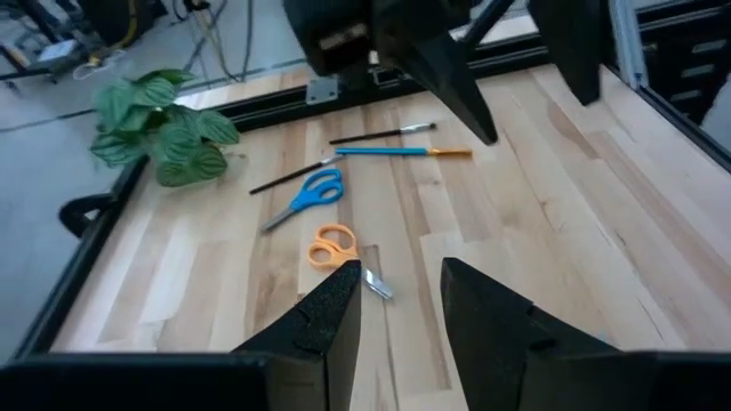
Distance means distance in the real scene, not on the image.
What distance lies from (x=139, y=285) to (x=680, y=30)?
809mm

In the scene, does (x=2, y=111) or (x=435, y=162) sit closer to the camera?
(x=435, y=162)

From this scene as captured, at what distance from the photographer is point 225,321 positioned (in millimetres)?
368

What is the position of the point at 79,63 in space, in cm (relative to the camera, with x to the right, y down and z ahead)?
(-288.3, -145.1, 364.0)

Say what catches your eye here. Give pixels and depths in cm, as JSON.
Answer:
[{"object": "blue scissors", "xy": [308, 196], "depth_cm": 45.8}, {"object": "blue-handled brush", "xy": [393, 151], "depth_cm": 48.7}, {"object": "orange scissors", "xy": [332, 247], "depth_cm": 39.9}]

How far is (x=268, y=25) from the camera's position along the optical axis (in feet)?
11.01

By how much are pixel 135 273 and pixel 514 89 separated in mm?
559

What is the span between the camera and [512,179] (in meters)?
0.42

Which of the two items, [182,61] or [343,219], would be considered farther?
[182,61]

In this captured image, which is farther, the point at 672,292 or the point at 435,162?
the point at 435,162

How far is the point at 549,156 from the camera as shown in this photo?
0.43 m

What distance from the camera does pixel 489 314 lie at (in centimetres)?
7.2

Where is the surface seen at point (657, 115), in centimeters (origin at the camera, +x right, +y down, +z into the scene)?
(34.9, -11.3, 44.2)

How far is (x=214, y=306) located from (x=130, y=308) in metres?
0.10

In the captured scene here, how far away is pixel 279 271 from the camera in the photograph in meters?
0.40

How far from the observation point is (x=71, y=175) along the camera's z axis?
7.835ft

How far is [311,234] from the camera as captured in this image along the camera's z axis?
16.69 inches

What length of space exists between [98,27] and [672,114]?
14.876 ft
